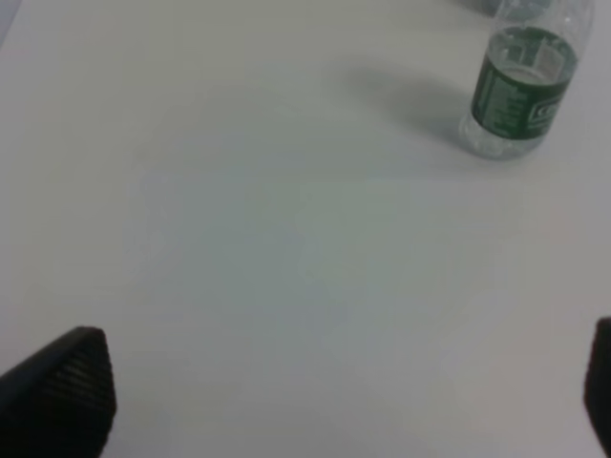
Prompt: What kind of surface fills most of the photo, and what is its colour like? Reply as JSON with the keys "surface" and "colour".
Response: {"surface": "smooth tabletop", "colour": "pale grey-white"}

Prompt: I'd like the distance from the camera to the bottle at (x=520, y=95). No need to be exact.
Response: 383 millimetres

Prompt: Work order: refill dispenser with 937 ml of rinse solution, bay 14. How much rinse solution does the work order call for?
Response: The work order calls for 937 ml of rinse solution.

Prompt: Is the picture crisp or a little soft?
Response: The picture is a little soft, without much fine detail.

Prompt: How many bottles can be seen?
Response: Just one

